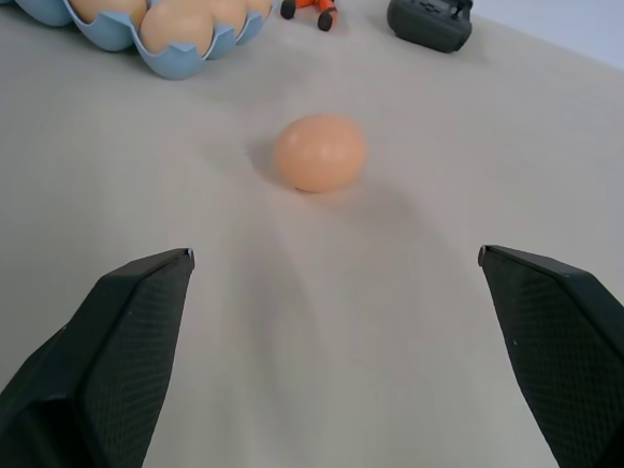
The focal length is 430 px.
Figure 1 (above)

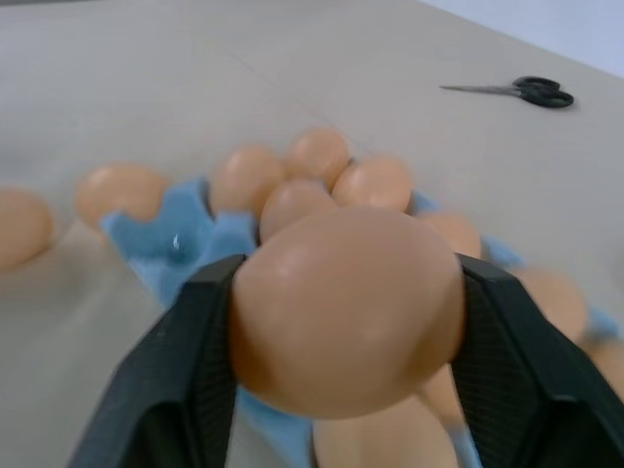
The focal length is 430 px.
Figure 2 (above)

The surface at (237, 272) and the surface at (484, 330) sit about 0.05m from each other.
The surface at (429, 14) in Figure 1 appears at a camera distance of 0.48m.
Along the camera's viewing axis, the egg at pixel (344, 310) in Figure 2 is 0.07m out.
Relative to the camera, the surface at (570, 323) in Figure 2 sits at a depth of 0.17m.
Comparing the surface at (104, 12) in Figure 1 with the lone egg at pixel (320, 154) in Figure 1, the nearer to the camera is the lone egg at pixel (320, 154) in Figure 1.
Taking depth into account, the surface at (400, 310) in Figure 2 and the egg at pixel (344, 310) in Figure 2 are 0.01m apart.
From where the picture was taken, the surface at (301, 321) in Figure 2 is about 0.07m away.
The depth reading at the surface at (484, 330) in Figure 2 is 0.07m.
